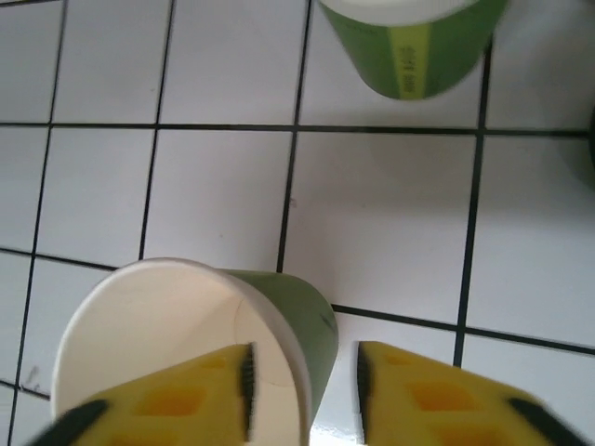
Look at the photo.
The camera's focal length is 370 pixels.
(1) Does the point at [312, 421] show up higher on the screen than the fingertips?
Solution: No
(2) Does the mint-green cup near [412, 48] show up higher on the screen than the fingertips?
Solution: Yes
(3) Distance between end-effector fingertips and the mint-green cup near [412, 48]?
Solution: Roughly 107 mm
